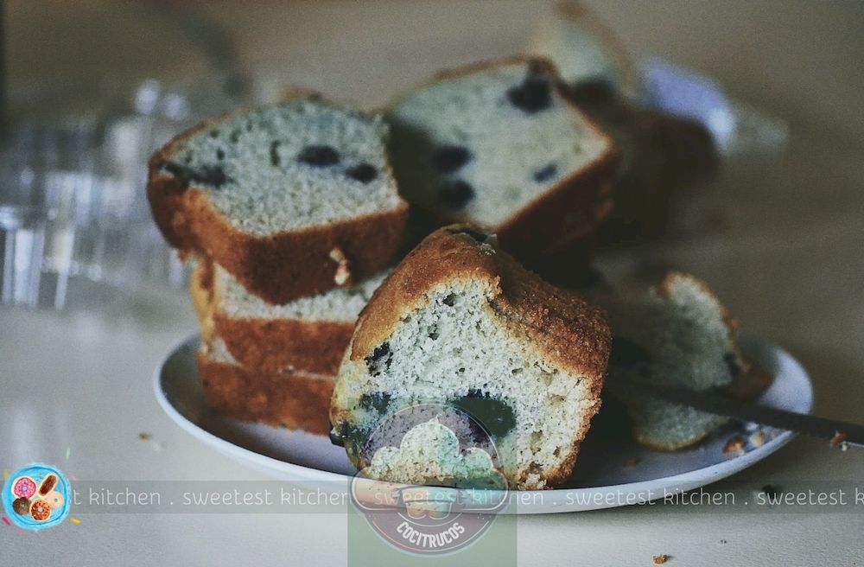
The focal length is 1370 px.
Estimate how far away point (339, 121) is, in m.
0.533
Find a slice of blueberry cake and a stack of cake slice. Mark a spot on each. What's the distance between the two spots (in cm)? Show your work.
Slice of blueberry cake: pixel (475, 357), depth ≈ 41.9 cm
Stack of cake slice: pixel (280, 249), depth ≈ 48.3 cm
Offset across the image ≈ 7.6 cm
Depth offset = 48.3 - 41.9 = 6.4 cm
Total distance = √(offset across the image² + depth offset²) = √(7.6² + 6.4²) = 9.9 cm
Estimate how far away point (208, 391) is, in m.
0.494
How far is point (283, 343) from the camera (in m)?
0.486
